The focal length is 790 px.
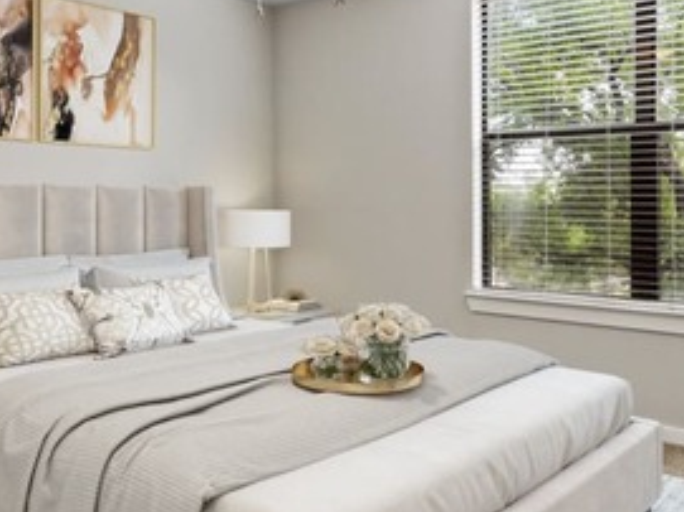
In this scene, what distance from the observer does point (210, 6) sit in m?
5.07

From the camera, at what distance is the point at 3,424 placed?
234cm

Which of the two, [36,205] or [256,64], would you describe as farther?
[256,64]

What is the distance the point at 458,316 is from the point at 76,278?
225cm

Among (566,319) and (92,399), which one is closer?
(92,399)

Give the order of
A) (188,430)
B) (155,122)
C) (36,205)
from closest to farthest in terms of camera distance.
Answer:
(188,430) < (36,205) < (155,122)

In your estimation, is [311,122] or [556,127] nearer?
[556,127]

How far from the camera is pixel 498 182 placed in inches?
184

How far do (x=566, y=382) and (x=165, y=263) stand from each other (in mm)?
2265

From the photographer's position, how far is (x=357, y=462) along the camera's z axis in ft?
6.93

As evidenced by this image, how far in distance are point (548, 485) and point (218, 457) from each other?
3.52 feet

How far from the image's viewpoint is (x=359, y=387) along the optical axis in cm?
260

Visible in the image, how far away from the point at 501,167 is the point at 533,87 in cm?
49

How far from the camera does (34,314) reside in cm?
314

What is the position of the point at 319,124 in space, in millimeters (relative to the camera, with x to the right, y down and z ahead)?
(-167, -896, 5323)

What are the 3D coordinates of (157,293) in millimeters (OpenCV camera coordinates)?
(-850, 168, 3572)

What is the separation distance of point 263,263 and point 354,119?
3.92 feet

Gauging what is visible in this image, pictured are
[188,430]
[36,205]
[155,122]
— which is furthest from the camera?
[155,122]

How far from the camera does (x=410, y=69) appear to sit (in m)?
4.86

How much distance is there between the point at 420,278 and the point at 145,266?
1700 millimetres

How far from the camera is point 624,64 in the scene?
4177mm

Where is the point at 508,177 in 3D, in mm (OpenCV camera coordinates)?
(943, -460, 4639)

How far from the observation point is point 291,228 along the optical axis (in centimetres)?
551
